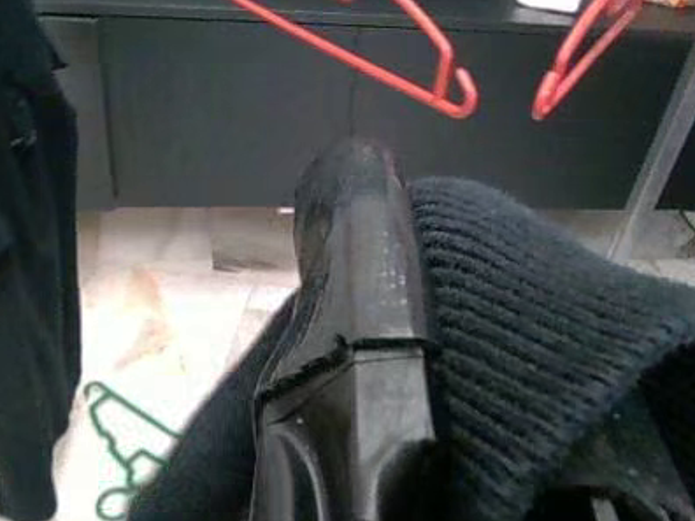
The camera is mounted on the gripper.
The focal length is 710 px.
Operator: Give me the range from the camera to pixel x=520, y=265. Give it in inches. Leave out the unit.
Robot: 2.8
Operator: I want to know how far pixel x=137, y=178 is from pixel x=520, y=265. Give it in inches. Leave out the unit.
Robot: 45.2
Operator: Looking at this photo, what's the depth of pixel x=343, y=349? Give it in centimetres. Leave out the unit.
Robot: 6.5
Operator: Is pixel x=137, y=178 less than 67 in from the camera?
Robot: Yes.
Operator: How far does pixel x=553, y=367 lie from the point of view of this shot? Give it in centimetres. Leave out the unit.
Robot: 6.2
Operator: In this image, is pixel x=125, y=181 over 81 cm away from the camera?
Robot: Yes.
